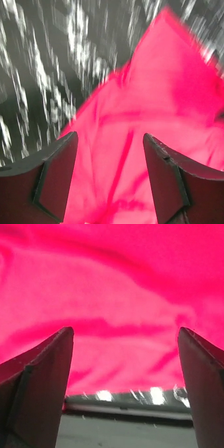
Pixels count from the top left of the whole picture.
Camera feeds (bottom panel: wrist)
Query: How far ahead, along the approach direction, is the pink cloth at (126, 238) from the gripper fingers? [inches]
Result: Roughly 4.0 in ahead of the tips.
